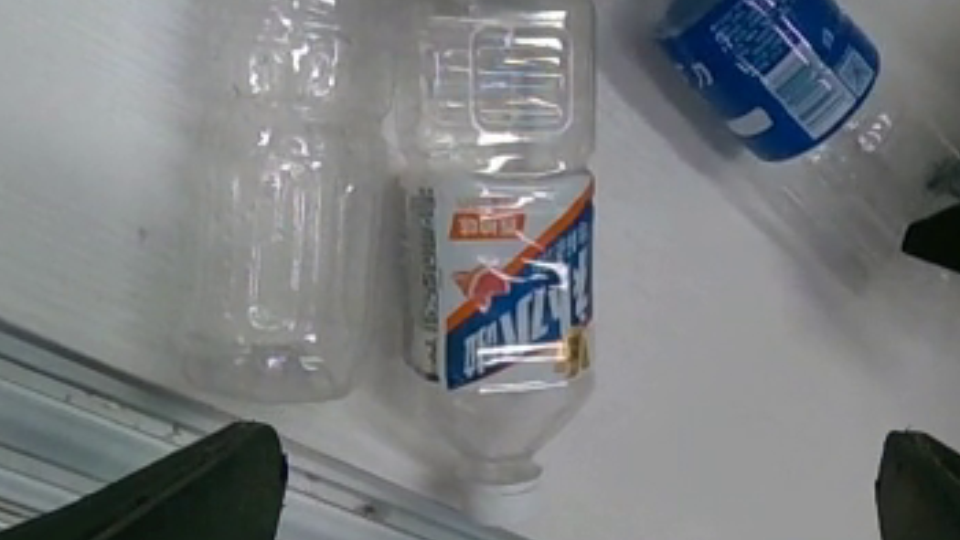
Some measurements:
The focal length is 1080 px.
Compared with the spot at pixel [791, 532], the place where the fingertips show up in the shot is higher.
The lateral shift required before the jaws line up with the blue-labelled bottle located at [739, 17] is 0.05 m right.
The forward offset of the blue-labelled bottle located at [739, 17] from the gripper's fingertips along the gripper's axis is 0.26 m.
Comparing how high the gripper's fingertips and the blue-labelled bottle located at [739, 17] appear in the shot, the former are lower.
